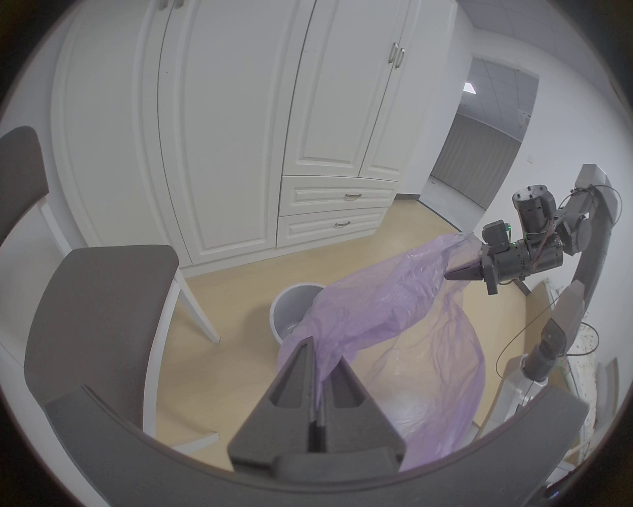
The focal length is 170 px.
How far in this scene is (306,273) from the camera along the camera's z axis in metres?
0.874

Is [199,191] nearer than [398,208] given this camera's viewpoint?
Yes

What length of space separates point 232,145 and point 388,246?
115.1cm

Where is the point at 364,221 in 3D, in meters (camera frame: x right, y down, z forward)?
(0.314, -0.215, 1.094)

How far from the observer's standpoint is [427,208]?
228.8 centimetres

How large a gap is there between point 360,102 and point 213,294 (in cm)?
101.3

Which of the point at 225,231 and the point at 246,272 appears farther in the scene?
the point at 246,272

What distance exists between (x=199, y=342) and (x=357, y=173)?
99.7 centimetres

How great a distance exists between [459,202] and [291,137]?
505.8 cm

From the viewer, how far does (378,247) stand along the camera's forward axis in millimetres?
1182

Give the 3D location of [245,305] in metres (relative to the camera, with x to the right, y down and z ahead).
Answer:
(-0.300, 0.213, 0.675)

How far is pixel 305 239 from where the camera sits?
3.044 ft

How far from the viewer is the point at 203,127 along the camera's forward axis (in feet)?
1.195

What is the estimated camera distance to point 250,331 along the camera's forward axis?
59.7 centimetres

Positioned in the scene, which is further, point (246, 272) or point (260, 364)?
point (246, 272)

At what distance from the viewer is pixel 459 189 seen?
4675 mm

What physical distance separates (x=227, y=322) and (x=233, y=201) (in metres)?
0.466

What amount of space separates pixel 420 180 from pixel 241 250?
2501 millimetres

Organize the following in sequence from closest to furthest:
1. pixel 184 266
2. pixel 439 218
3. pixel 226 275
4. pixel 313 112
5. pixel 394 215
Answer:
pixel 313 112
pixel 184 266
pixel 226 275
pixel 394 215
pixel 439 218

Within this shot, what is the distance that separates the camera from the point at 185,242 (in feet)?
1.870

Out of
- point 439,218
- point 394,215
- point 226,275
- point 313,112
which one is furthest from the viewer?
point 439,218

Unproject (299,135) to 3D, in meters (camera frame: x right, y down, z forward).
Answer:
(-0.059, -0.422, 0.529)

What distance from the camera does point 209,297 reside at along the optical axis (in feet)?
2.153
